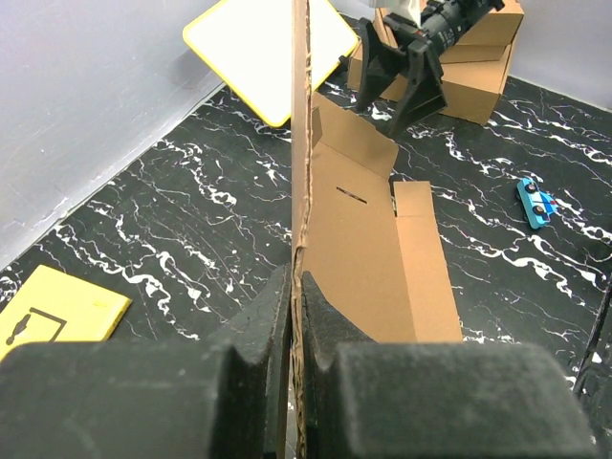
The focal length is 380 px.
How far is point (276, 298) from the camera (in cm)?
11.1
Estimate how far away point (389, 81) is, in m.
0.519
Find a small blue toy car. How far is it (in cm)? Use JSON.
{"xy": [540, 206], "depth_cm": 53.9}
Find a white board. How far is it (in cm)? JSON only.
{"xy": [241, 37], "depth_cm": 62.2}
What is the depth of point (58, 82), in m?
0.503
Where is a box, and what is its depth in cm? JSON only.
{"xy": [375, 260], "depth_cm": 47.2}
